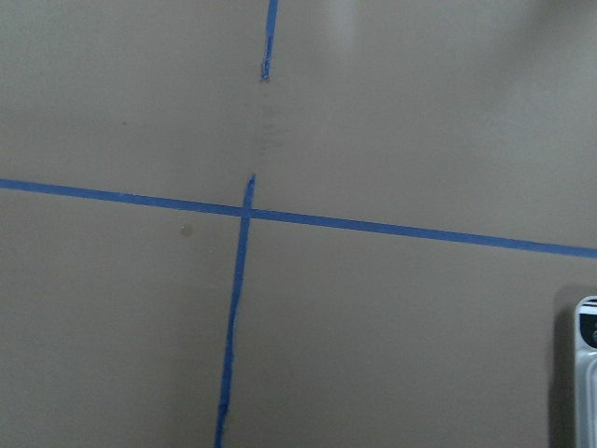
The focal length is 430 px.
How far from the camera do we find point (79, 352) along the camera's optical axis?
43.7 centimetres

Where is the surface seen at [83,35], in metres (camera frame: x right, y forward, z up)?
(-0.238, 0.478, 0.211)

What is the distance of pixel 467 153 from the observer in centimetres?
45.9

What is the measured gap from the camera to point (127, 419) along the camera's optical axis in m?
0.428

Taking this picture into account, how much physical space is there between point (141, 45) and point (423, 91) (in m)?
0.312

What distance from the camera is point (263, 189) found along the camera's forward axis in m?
0.456

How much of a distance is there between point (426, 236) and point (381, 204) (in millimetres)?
56

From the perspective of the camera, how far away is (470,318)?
0.437 meters

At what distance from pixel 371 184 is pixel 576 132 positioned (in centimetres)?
22.7

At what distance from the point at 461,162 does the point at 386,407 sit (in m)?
0.261

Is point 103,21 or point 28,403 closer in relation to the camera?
point 28,403

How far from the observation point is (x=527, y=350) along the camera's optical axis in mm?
433

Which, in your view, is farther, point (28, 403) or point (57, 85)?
point (57, 85)

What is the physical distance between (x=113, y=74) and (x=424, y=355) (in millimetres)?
442

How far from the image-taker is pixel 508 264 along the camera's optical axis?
444mm

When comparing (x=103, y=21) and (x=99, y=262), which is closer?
(x=99, y=262)

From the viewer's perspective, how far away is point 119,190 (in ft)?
1.498

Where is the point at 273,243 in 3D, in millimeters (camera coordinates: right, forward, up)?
(-26, 449, -17)

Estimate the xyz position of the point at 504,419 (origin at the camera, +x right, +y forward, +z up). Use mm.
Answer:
(201, 425, -189)

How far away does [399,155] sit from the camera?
1.507 feet

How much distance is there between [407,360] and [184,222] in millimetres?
267
